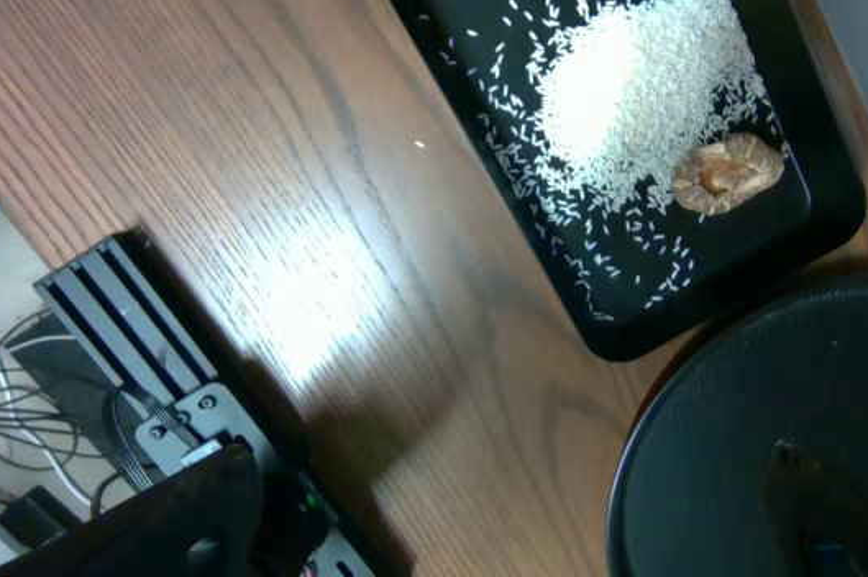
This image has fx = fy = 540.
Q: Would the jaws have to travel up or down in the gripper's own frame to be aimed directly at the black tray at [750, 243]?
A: down
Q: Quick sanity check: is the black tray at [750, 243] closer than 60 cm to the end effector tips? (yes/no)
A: yes
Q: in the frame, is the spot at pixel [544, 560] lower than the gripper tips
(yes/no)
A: yes
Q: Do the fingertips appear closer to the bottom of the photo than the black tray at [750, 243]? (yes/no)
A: yes
